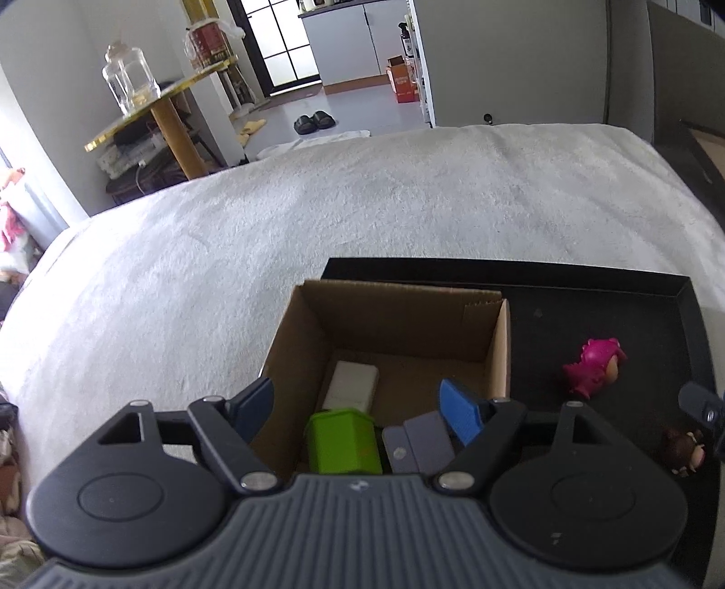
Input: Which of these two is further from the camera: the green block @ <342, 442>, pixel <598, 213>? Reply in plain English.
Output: Pixel <598, 213> is the farther one.
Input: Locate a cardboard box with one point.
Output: <408, 317>
